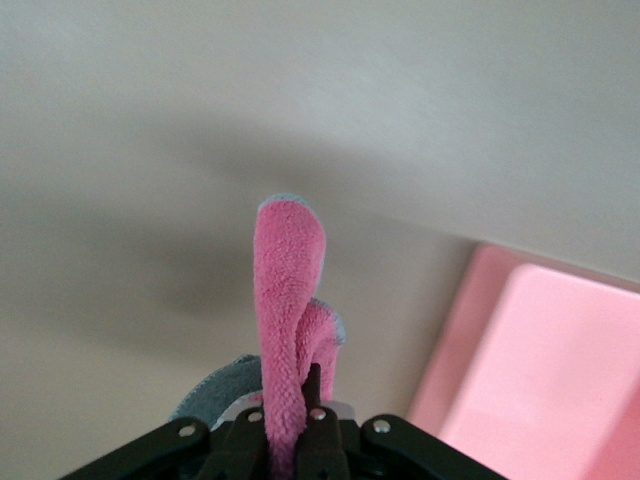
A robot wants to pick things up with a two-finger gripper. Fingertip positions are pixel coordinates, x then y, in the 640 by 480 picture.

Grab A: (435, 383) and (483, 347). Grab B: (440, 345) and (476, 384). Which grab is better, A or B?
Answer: B

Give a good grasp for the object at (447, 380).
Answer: [[434, 351], [483, 380]]

